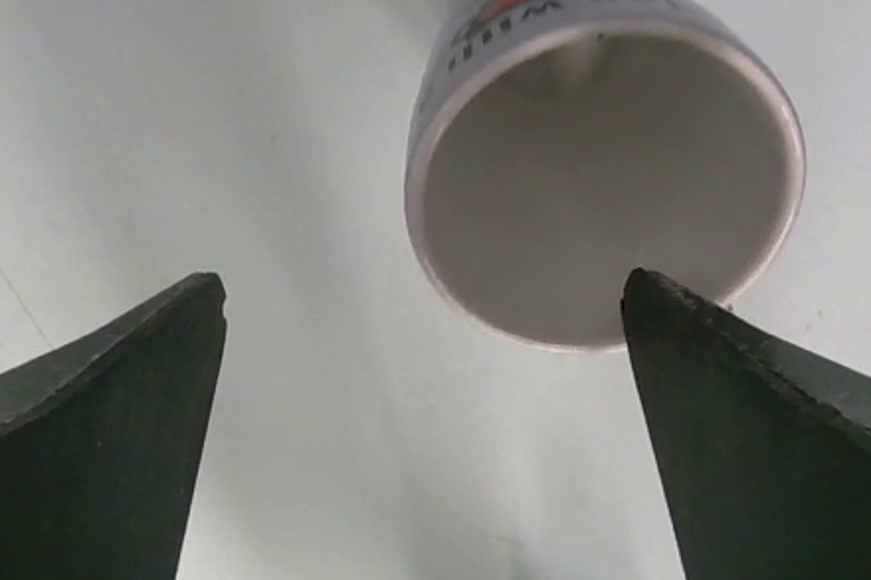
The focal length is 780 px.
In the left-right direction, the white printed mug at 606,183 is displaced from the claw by 44 mm right.
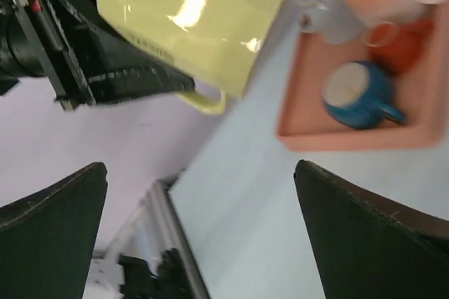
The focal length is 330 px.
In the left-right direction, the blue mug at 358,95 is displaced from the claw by 201 mm right.
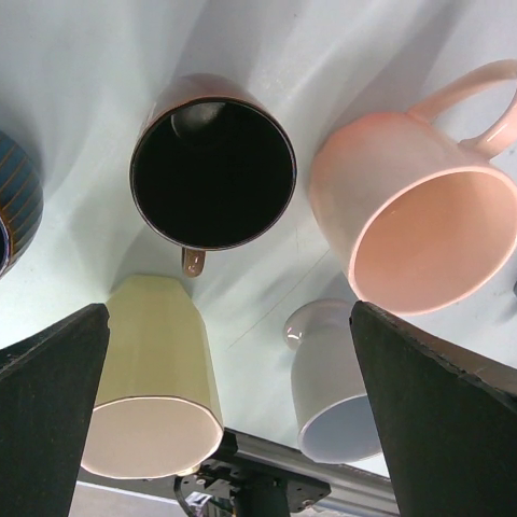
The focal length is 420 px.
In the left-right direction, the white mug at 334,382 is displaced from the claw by 68 mm right.
